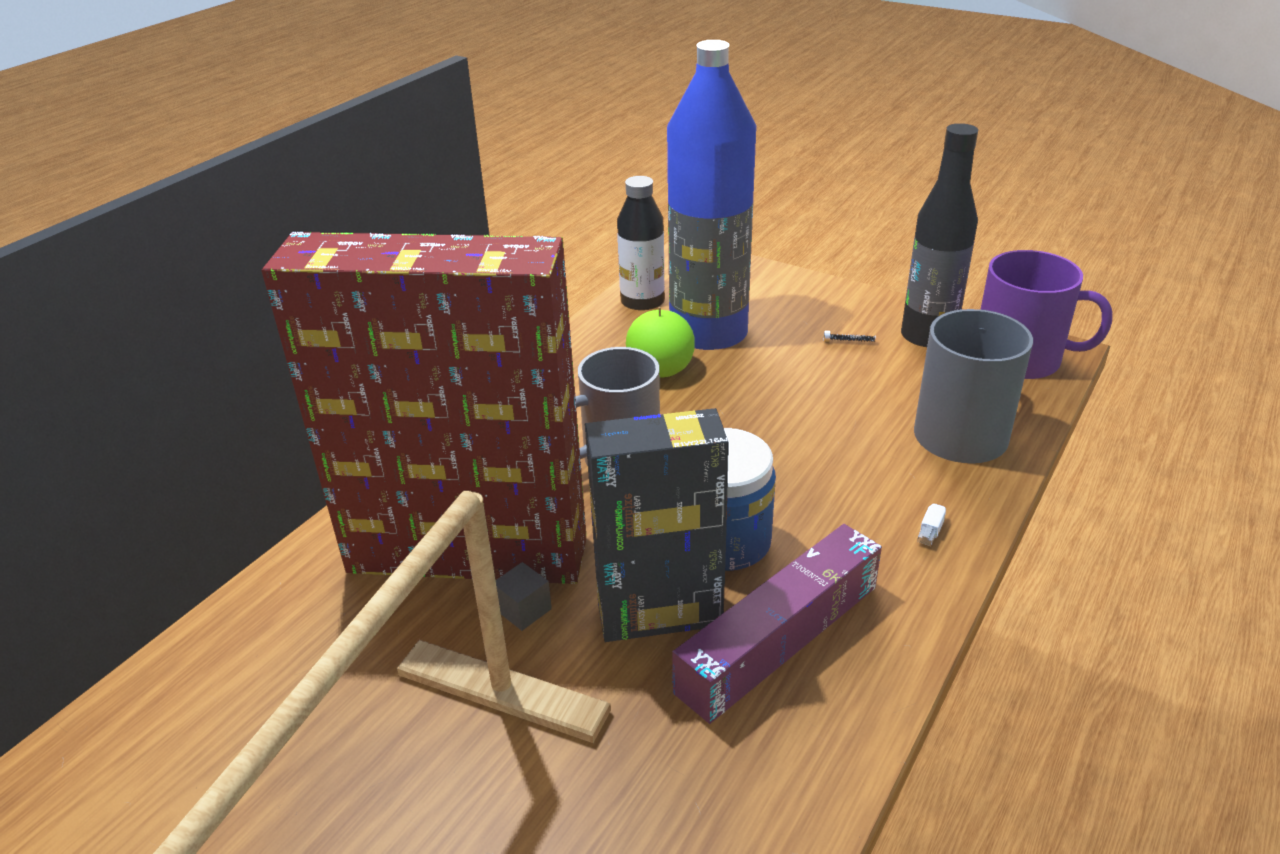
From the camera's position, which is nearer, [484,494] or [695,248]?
[484,494]

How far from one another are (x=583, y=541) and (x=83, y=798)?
400 mm

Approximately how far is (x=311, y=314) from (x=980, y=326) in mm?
599

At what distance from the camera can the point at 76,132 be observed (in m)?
3.957

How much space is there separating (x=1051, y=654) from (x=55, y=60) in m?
4.952

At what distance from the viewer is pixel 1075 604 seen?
73.52 inches

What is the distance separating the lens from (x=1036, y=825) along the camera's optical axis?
151.9cm

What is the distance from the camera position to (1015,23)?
15.636 ft

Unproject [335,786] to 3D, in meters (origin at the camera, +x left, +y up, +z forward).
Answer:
(0.205, -0.242, 0.691)

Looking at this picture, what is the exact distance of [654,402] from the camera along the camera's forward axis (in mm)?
913

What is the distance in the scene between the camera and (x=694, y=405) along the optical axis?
1033mm

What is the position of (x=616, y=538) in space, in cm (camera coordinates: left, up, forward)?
(1.7, -7.9, 72.4)

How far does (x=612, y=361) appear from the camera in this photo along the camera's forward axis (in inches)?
37.29

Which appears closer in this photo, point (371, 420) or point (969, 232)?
point (371, 420)

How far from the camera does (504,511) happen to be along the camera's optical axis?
2.609 ft

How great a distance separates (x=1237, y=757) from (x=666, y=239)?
2027 mm
